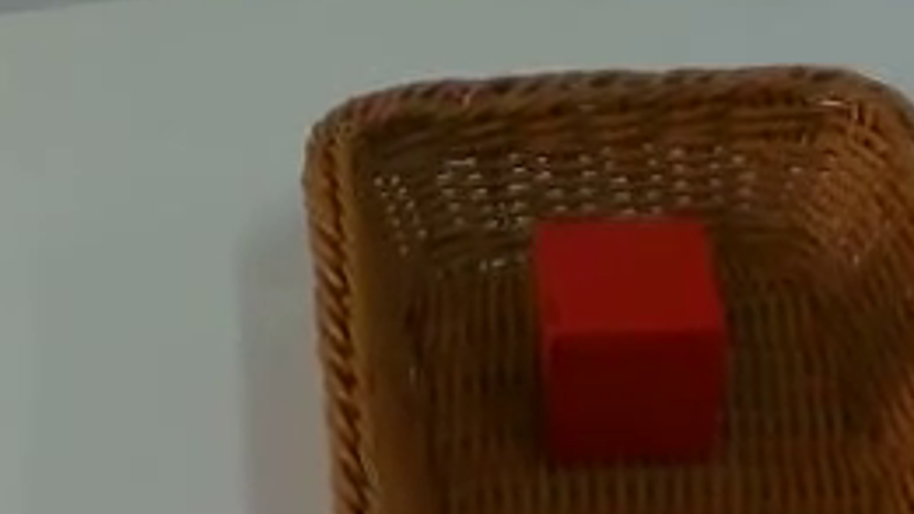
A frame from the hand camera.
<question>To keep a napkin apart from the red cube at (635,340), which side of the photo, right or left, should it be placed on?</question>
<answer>left</answer>
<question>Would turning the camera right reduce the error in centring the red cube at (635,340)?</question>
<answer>yes</answer>
